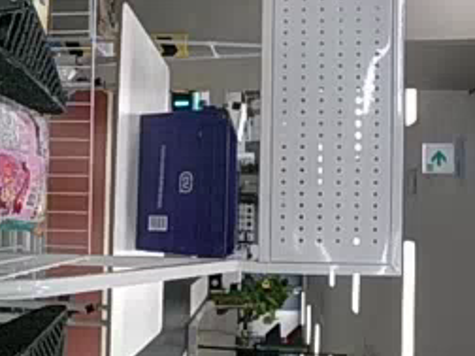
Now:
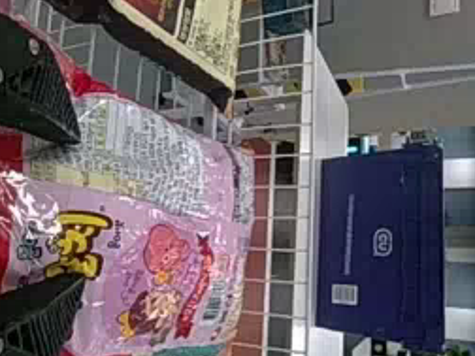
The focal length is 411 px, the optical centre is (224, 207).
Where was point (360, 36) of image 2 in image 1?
[186, 2]
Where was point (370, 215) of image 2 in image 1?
[176, 161]
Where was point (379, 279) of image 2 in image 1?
[183, 211]
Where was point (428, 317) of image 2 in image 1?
[215, 235]
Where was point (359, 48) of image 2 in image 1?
[184, 13]
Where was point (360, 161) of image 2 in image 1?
[171, 117]
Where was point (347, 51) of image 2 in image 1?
[174, 13]
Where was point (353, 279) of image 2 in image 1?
[164, 211]
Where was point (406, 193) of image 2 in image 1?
[203, 144]
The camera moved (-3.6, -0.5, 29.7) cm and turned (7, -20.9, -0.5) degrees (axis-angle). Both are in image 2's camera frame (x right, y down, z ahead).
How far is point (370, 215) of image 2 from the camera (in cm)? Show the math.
In image 1: (176, 161)
Lens distortion: small
Corrected for the turn = (176, 161) rotated by (-7, 20.9, 0.5) degrees = (329, 212)
Parallax in x = 329 - 370 = -41 px
Pixels from centre = 329 - 224 = 105 px
Depth = (focal length * move right - pixels from centre * move ahead) / parallax = (411 * (-3.6) - 105 * 29.7) / (-41) = (-1479.6 - 3118.5) / (-41) = -4598.1 / (-41) = 112.1 cm
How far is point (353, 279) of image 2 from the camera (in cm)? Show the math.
In image 1: (164, 211)
Lens distortion: small
Corrected for the turn = (164, 211) rotated by (-7, 20.9, 0.5) degrees = (316, 263)
Parallax in x = 316 - 353 = -37 px
Pixels from centre = 316 - 224 = 92 px
Depth = (focal length * move right - pixels from centre * move ahead) / parallax = (411 * (-3.6) - 92 * 29.7) / (-37) = (-1479.6 - 2732.4) / (-37) = -4212 / (-37) = 113.8 cm
